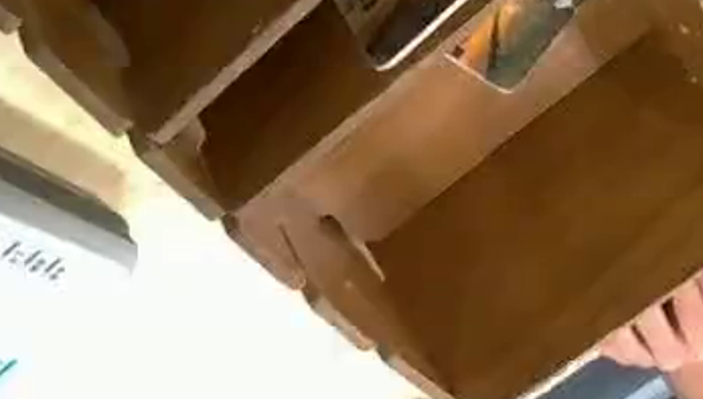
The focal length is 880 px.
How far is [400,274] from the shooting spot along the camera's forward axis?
233 mm

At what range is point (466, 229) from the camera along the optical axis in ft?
0.750

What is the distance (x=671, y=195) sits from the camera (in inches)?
8.10

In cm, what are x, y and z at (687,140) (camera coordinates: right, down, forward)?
(8.1, -1.4, 20.9)

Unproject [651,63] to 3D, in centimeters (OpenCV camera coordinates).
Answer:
(7.5, -3.4, 22.1)

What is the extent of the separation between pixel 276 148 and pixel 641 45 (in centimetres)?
10.6

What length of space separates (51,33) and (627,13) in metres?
0.137

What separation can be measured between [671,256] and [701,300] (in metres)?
0.356

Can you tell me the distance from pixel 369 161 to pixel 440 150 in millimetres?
19

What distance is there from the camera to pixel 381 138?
0.729 ft

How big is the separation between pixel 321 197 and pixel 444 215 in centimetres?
3.4

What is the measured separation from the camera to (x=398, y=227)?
23.9 centimetres

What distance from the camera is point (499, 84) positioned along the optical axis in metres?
0.222

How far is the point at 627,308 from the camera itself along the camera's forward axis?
200mm

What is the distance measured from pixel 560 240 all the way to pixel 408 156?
44 mm

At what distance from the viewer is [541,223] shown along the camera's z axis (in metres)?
0.219

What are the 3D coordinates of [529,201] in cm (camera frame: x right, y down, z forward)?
(4.5, 0.1, 22.3)

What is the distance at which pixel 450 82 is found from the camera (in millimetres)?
219
